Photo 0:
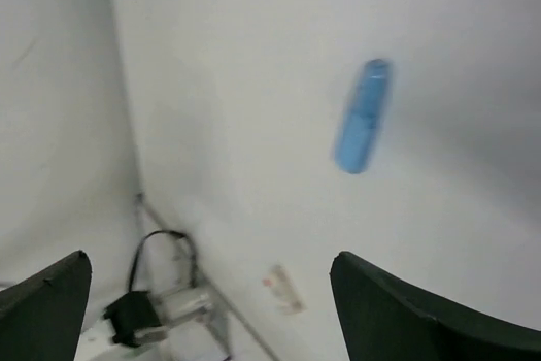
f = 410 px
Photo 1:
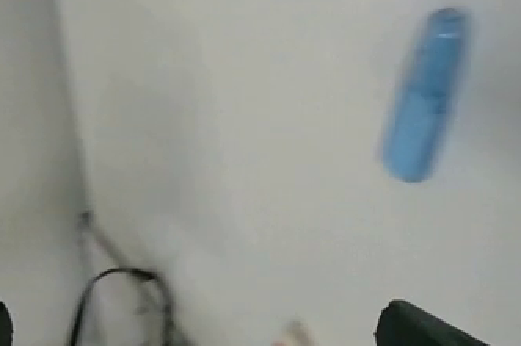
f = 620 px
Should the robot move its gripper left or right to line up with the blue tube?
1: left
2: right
2

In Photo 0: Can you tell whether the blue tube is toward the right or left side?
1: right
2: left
1

